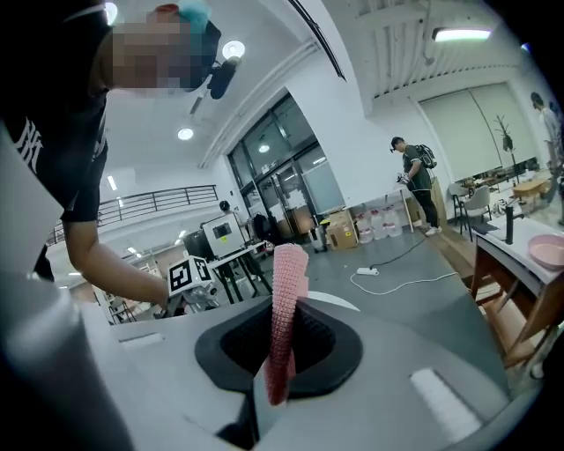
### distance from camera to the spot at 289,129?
Approx. 3.53 m.

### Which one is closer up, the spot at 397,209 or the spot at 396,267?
The spot at 396,267.

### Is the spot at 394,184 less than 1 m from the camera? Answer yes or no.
No.

